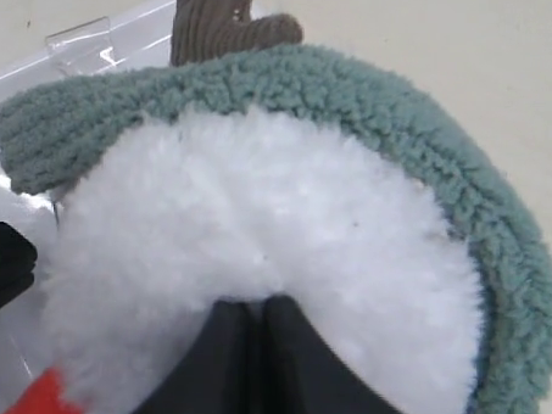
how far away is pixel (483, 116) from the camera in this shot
I'd estimate 33.6 cm.
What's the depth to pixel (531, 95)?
Close to 34.3 cm.
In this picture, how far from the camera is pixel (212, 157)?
11.8 cm from the camera.
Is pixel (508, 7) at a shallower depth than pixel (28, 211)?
No
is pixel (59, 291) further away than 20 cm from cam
No
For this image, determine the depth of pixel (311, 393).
That's 8.0 cm.
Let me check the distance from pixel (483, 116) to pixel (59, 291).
I get 27.0 cm.
